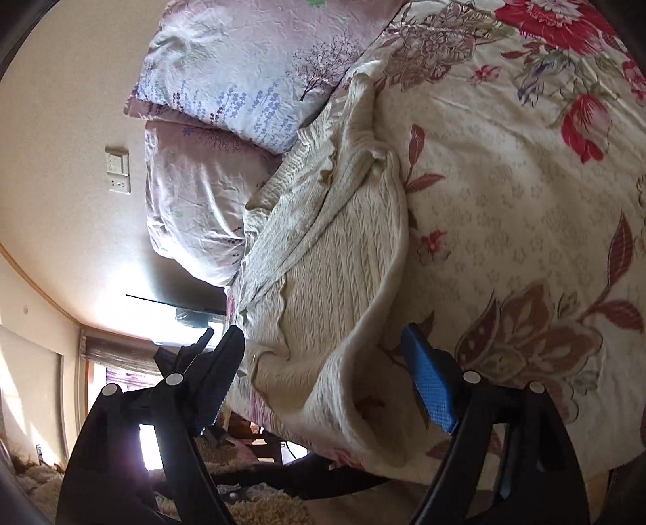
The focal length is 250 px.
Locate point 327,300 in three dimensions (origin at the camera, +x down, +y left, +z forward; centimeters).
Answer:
(3.6, -0.8, 23.9)

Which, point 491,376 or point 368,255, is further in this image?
point 368,255

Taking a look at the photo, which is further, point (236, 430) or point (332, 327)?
point (236, 430)

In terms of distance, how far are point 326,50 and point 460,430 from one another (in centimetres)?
40.1

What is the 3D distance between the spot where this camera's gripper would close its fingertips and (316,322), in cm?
12.1

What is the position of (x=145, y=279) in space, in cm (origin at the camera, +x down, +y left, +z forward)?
(8.9, 95.8, 111.5)

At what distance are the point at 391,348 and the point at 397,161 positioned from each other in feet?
0.47

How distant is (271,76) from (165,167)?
12.00 inches

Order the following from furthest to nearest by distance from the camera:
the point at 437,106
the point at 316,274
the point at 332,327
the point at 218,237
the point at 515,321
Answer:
the point at 218,237 → the point at 316,274 → the point at 332,327 → the point at 437,106 → the point at 515,321

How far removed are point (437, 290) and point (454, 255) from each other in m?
0.02

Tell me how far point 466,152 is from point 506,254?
0.229 ft

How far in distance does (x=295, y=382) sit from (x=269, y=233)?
0.28 metres

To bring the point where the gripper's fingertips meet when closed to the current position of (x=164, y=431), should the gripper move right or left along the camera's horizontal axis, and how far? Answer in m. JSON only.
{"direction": "left", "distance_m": 0.045}

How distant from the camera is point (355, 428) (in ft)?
0.41

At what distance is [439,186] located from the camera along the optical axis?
0.14 metres

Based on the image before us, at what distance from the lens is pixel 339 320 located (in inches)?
8.41

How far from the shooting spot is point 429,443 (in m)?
0.11

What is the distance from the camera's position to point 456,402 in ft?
0.20

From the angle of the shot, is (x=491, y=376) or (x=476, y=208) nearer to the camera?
(x=491, y=376)

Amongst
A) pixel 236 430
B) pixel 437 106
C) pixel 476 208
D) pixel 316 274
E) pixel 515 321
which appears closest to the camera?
pixel 515 321

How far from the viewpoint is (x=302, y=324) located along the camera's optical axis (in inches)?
10.74

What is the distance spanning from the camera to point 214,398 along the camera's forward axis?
0.08 meters

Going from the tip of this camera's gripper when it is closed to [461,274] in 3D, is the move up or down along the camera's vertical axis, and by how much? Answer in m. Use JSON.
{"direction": "up", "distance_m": 0.030}

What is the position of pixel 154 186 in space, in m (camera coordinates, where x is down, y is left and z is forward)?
(-0.183, 0.394, 0.475)

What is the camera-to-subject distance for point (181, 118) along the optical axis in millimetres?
381

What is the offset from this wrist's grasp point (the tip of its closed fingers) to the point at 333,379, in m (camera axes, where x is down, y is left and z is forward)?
(0.036, -0.008, 0.013)

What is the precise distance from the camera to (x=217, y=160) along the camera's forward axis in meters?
0.42
